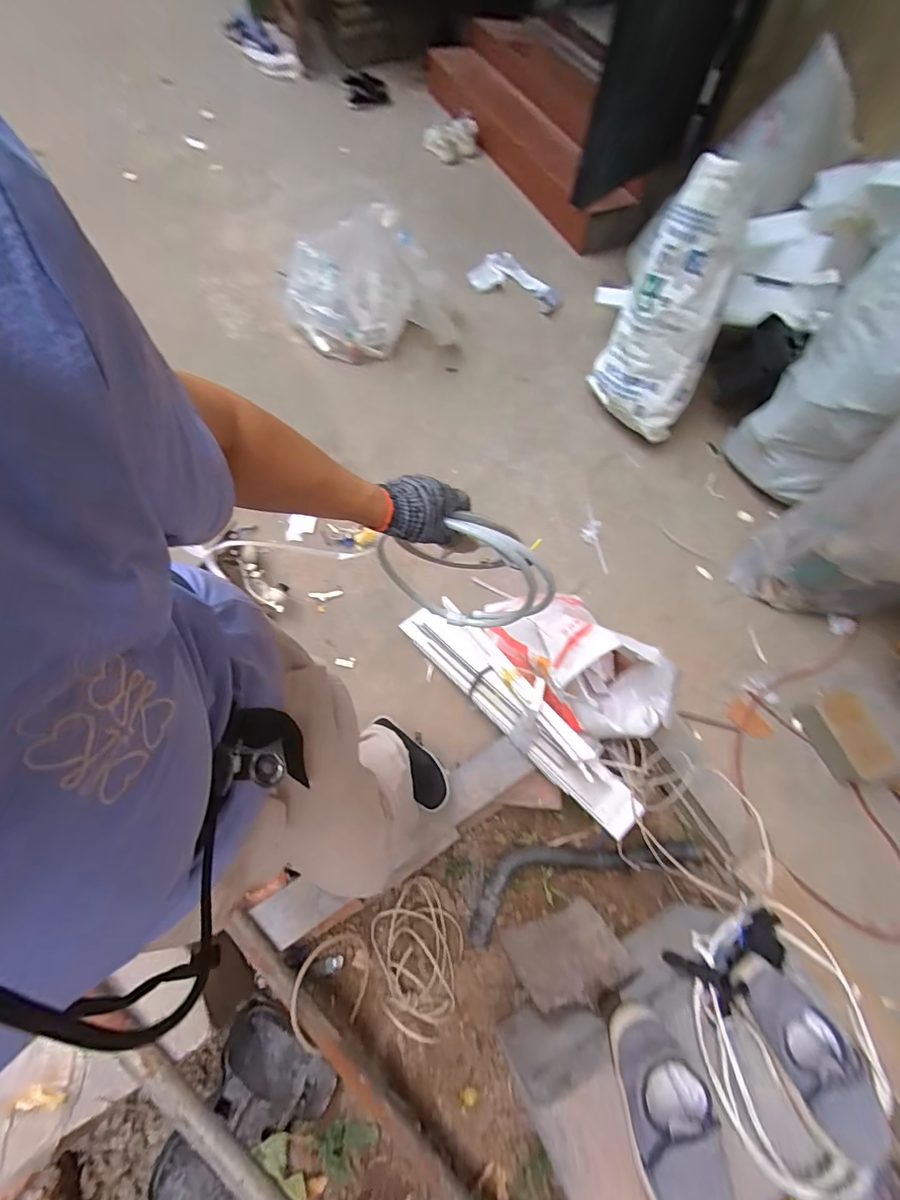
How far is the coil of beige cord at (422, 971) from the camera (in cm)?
97.7
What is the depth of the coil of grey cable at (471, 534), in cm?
67.2
